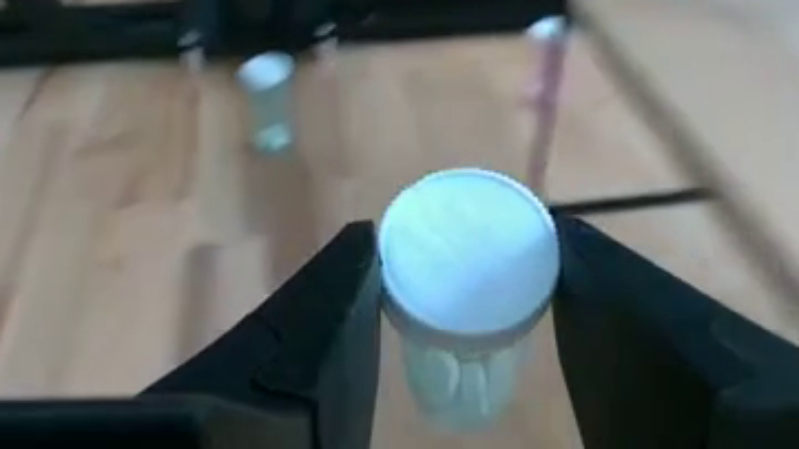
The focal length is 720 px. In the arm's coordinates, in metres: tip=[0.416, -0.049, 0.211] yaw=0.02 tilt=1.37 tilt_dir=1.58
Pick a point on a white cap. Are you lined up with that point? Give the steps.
White cap: pixel (465, 259)
Spot straight below the gripper: (473, 251)
Error right in the image: about -0.002 m
Error up in the image: about -0.008 m
Image right, in the arm's axes = (cos(yaw), sin(yaw)) = (cos(0.02), sin(0.02)) = (1.000, 0.020)
Image up, in the arm's axes = (-sin(yaw), cos(yaw)) = (-0.020, 1.000)
Move = error right * image right + error up * image up = -0.002 * (1.000, 0.020) + (-0.008) * (-0.020, 1.000) = (-0.002, -0.008) m
New position = tip + move = (0.416, -0.049) + (-0.002, -0.008) = (0.414, -0.057) m
Length of the move = sqrt((-0.002)^2 + (-0.008)^2) = 0.008 m
Lined up (within 0.02 m)? 0.008 < 0.02, so yes
